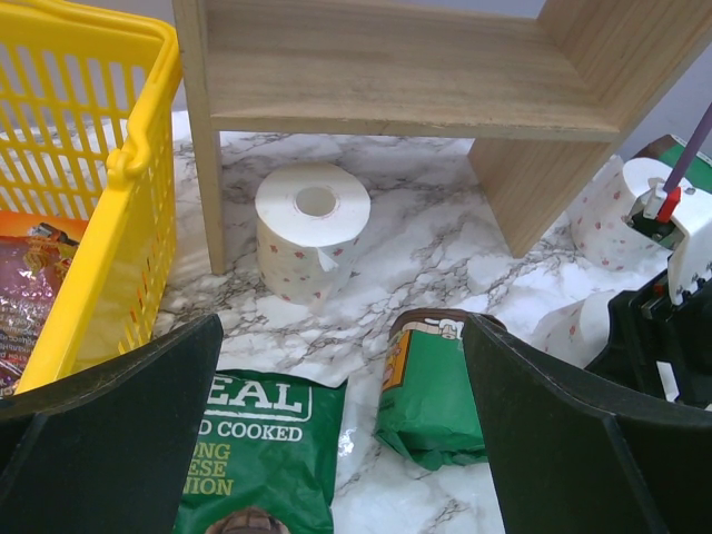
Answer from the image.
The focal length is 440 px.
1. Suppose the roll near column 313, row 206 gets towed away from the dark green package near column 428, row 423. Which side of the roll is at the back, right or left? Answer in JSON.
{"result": "right"}
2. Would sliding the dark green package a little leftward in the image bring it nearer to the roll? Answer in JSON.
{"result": "yes"}
